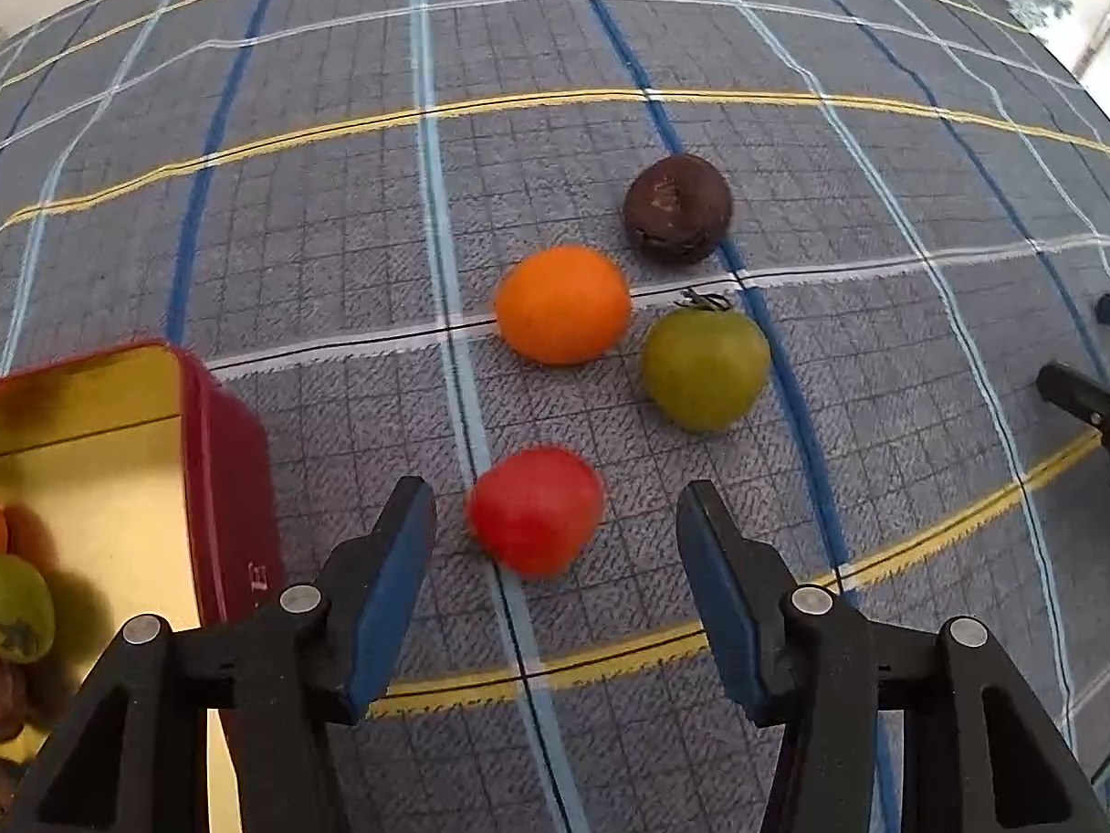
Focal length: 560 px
Question: For the shortest reach from an image edge to the plaid cloth seen at column 332, row 237, should the arm enter from the left or right edge?
Answer: Left

Question: Which of the green fruit seen at column 704, row 370 or the red fruit seen at column 535, row 522 leaves more empty space between itself and the top of the image?
Answer: The red fruit

